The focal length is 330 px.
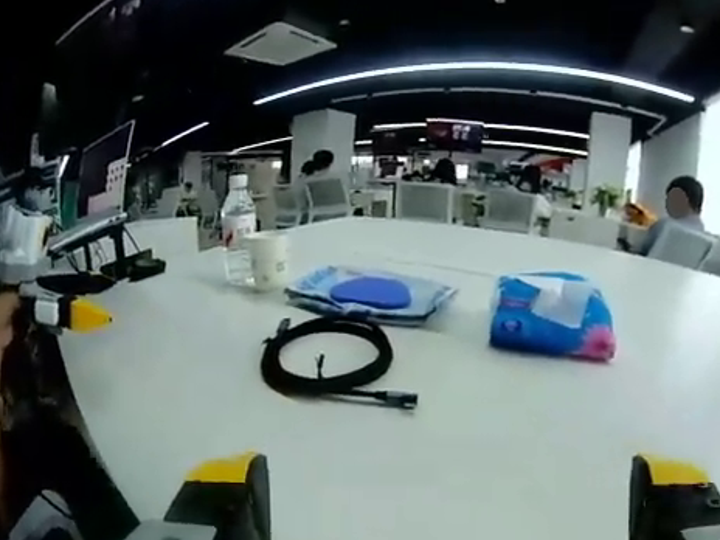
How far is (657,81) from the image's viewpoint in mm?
2521

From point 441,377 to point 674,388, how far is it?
0.241m

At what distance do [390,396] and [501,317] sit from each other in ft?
0.480

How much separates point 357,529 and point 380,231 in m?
0.913

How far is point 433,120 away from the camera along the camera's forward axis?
3.695 m

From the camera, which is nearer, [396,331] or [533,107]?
[396,331]

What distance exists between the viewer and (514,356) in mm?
289

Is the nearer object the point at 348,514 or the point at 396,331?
the point at 348,514

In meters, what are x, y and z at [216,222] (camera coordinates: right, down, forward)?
(-2.123, -0.730, 4.474)

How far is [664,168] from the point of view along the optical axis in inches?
134.83

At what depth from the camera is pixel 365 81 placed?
191.08 inches

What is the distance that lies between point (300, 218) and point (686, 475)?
406.4 cm

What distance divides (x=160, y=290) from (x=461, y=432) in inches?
22.48

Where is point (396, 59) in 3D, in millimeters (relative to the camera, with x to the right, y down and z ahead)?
(318, -3040, 4037)

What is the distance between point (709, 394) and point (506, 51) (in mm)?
4688

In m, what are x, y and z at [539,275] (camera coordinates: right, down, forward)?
(0.192, 0.002, 0.319)

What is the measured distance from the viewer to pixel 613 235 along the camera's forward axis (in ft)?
8.322

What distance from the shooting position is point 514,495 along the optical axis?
0.138 metres

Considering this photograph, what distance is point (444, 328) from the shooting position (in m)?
0.359

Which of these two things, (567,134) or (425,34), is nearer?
(425,34)

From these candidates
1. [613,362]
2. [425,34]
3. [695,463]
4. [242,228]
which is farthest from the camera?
[425,34]

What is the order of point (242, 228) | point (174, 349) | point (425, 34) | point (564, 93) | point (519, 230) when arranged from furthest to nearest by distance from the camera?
point (564, 93)
point (425, 34)
point (519, 230)
point (242, 228)
point (174, 349)

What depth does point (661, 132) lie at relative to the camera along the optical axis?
3518mm
